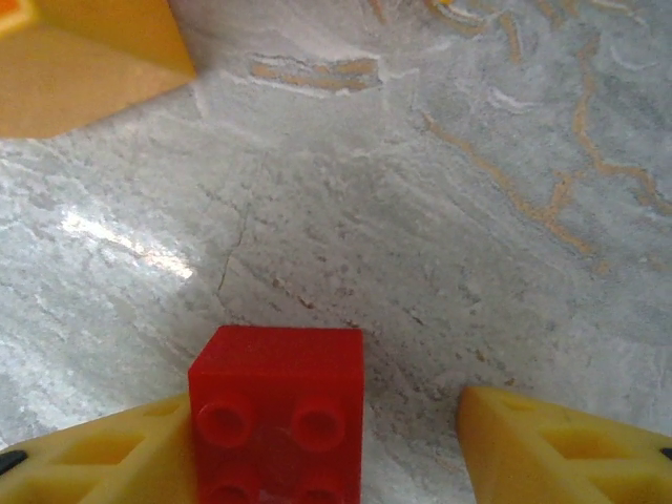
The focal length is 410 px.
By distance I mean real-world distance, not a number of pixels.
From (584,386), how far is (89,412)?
4.54 inches

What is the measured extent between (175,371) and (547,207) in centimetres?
8.8

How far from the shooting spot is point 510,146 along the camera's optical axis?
0.255ft

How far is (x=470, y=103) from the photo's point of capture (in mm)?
76

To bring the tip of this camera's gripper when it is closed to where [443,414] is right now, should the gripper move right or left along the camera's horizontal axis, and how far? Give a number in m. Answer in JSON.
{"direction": "right", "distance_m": 0.023}

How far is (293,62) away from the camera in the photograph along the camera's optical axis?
0.249 ft

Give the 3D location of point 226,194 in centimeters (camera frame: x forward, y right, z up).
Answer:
(8.3, -2.2, 1.2)

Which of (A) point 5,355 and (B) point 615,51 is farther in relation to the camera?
(A) point 5,355

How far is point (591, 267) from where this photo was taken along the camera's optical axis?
0.083m

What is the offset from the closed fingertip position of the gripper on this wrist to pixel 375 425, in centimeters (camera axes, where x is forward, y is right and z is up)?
(0.2, 0.8, -0.5)

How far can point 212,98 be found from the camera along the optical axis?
78mm

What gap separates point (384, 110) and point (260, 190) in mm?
29

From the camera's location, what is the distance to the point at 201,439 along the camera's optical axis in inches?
2.98

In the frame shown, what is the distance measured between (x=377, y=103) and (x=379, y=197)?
1.8 cm

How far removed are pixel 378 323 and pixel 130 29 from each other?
0.068 meters

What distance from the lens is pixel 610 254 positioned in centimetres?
8.2

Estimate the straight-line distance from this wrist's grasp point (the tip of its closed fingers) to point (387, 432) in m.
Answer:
0.013

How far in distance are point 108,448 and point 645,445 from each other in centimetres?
8.9

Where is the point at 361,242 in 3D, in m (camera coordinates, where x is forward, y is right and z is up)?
(0.084, 0.005, 0.002)

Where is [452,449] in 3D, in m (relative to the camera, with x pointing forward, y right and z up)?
(0.096, 0.027, -0.047)

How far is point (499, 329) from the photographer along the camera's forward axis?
0.287ft

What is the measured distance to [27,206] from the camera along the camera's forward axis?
0.086 meters

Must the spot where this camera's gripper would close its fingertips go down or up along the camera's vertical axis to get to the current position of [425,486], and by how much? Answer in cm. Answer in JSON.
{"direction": "down", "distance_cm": 2.2}

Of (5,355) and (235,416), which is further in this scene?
(5,355)
